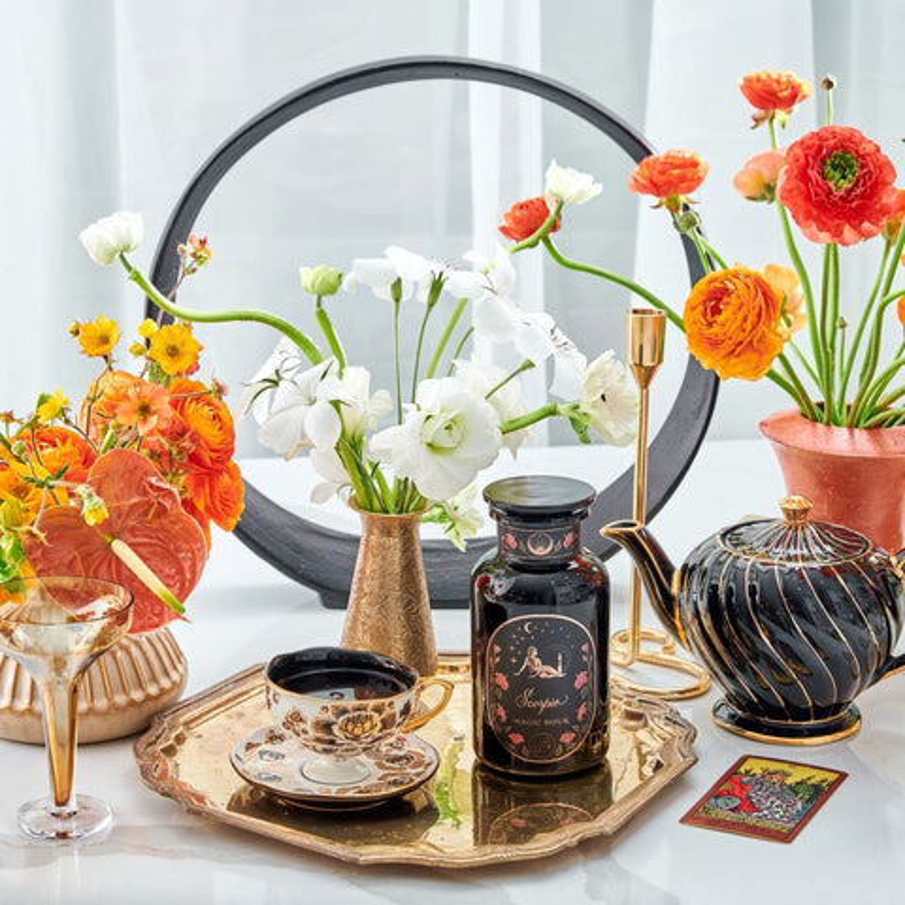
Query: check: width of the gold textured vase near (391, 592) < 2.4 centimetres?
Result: no
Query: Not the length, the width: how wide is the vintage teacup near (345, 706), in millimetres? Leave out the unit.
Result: 120
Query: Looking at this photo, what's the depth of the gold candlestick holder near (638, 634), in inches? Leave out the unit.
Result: 71.5
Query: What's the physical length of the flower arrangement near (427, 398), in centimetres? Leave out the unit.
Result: 40.4
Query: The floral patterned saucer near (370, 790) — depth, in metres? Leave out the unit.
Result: 1.528
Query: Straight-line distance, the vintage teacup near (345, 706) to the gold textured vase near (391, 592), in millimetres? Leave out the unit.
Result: 206
